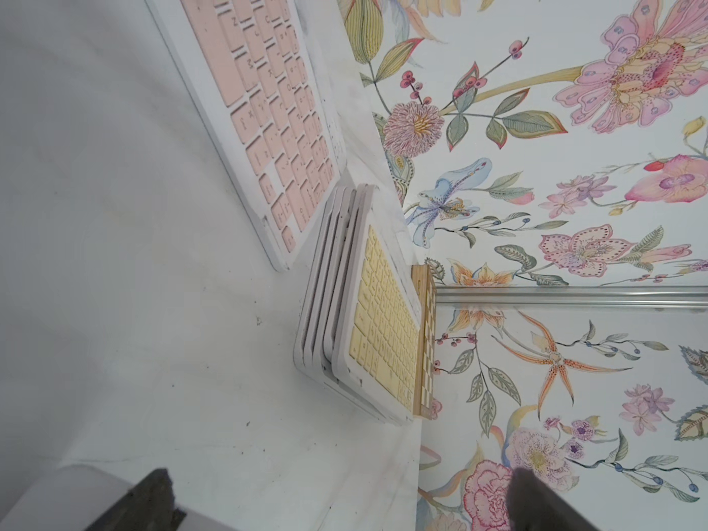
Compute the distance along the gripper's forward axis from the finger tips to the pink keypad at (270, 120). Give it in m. Looks like 0.158 metres.
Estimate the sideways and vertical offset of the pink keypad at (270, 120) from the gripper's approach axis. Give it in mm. Shift 42 millimetres to the left and 84 millimetres up.
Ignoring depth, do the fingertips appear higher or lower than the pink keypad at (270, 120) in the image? The fingertips are lower in the image.
